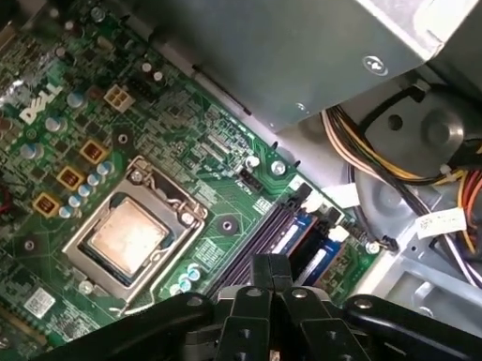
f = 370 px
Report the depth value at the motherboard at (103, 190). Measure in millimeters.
It's 197mm away.
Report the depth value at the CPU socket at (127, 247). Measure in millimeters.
It's 196mm away.
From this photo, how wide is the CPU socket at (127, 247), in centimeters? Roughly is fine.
Around 7cm, I'd say.
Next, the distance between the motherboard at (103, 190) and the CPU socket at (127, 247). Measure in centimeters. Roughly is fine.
Around 3cm.
